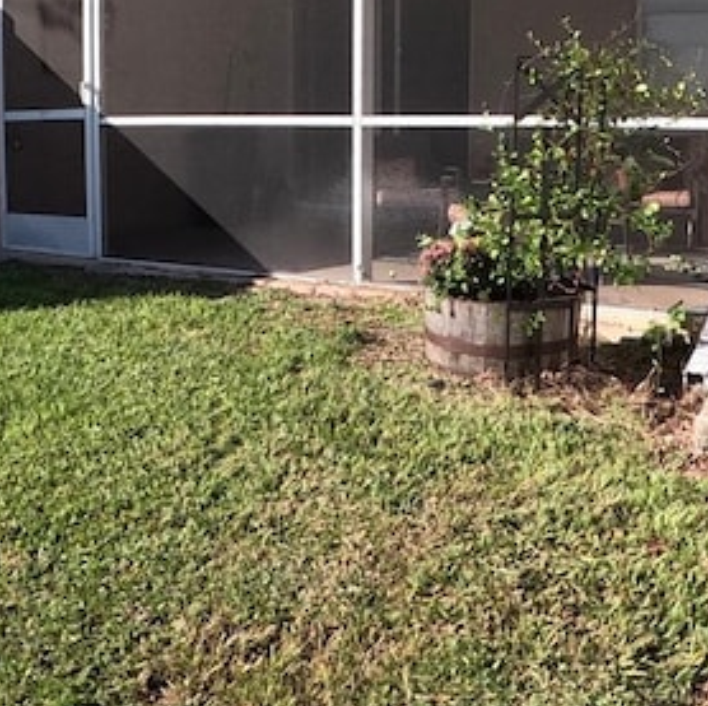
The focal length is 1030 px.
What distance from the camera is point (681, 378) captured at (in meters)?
4.23

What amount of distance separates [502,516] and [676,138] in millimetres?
2532

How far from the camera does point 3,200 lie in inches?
292

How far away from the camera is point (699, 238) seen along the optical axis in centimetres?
483

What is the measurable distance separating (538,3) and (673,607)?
11.2ft

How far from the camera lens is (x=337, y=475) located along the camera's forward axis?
3.36m

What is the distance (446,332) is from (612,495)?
124 centimetres

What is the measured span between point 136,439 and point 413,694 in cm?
164

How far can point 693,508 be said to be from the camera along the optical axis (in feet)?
10.1

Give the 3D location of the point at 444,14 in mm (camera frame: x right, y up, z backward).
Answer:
(480, 1797, -5257)

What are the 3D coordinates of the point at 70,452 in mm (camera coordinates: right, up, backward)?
(-968, -327, -3648)

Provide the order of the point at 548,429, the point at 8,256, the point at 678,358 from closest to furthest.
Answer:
the point at 548,429, the point at 678,358, the point at 8,256

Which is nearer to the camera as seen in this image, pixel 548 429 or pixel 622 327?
pixel 548 429

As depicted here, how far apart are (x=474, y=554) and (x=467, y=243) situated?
1693 millimetres

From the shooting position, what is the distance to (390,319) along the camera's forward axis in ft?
16.7

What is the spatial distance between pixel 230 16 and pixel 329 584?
4203mm

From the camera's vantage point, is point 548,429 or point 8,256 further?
point 8,256

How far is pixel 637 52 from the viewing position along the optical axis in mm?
4801

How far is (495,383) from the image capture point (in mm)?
4104

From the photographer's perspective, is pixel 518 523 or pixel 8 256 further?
pixel 8 256

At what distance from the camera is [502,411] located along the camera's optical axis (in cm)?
379

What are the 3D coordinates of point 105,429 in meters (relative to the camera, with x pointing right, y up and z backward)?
(-0.88, -0.26, -3.80)

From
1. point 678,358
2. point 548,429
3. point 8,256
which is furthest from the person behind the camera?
point 8,256
